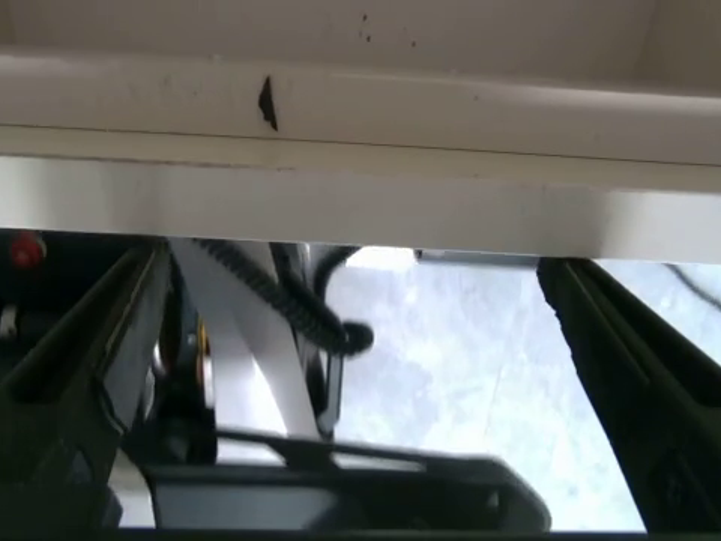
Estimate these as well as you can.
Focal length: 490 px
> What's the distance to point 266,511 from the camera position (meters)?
0.278 meters
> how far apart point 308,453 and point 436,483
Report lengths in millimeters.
77 millimeters
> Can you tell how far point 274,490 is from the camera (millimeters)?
276 millimeters
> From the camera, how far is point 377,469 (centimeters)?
28.6 centimeters
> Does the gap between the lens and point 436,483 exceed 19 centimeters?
Yes
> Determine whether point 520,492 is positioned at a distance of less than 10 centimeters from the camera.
No
